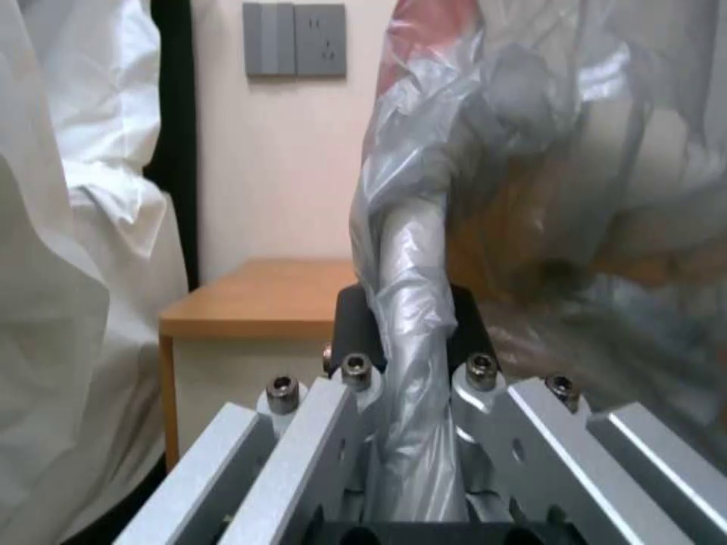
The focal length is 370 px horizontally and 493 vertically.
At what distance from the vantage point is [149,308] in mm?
434

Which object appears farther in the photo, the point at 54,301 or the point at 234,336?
the point at 234,336

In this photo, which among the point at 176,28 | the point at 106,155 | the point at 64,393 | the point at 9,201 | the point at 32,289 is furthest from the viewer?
the point at 176,28

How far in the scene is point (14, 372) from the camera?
0.613ft

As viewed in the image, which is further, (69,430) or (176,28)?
(176,28)

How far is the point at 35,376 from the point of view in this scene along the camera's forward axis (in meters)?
0.20

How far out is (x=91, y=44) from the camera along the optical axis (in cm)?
43.9

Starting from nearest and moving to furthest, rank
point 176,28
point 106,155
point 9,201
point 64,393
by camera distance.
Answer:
1. point 9,201
2. point 64,393
3. point 106,155
4. point 176,28

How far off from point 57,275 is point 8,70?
2.64 inches

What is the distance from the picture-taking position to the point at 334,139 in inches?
24.96

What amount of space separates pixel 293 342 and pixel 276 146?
1.235 ft

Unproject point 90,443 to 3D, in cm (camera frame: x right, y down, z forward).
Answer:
(-24.2, 11.5, 32.2)

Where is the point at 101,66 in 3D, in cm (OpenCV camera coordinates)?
(-32.3, -18.8, 44.7)

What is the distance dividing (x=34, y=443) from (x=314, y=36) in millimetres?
560

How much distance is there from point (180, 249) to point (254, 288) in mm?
209

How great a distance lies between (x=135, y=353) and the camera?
38.7 centimetres

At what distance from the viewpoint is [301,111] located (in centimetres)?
62.7

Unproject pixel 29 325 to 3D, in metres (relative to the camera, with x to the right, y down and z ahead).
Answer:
(-0.168, 0.021, 0.182)

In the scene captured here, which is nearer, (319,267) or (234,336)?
(234,336)

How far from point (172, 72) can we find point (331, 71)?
0.25m

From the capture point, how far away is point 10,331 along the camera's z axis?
0.18 metres

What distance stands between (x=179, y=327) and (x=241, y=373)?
2.41 inches

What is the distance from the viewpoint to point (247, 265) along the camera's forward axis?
0.59m
